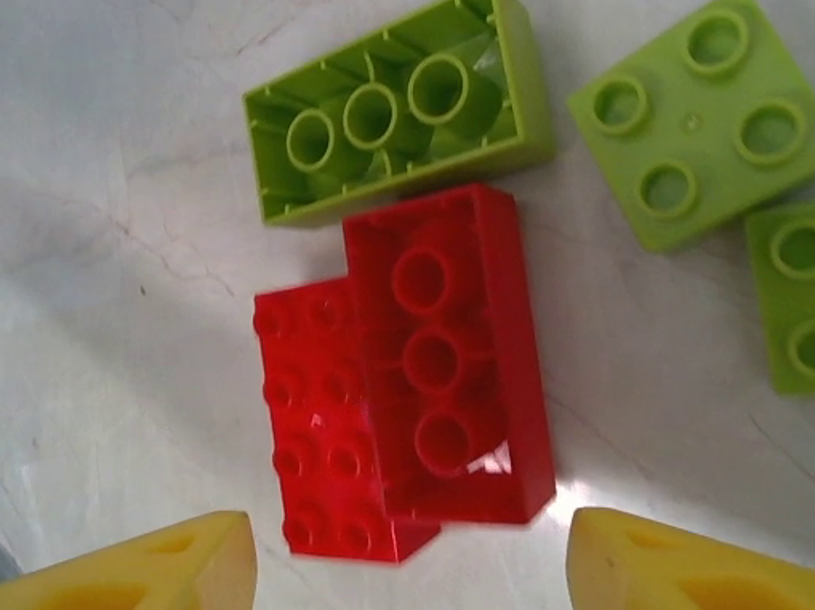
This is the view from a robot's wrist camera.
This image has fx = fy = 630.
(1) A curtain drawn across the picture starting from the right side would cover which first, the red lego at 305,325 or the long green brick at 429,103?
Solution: the long green brick
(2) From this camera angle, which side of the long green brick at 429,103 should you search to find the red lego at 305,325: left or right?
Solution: left
